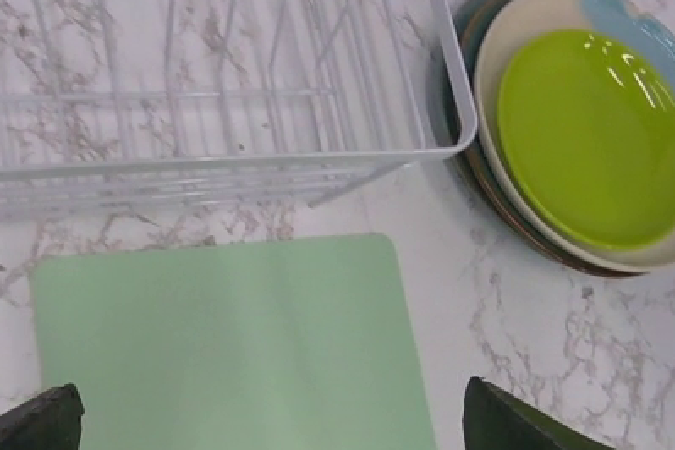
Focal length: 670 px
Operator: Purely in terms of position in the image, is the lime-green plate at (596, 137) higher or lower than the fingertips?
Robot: higher
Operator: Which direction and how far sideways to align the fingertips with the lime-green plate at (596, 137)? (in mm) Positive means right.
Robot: 216
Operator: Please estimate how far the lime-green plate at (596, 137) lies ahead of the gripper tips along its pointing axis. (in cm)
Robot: 29.3
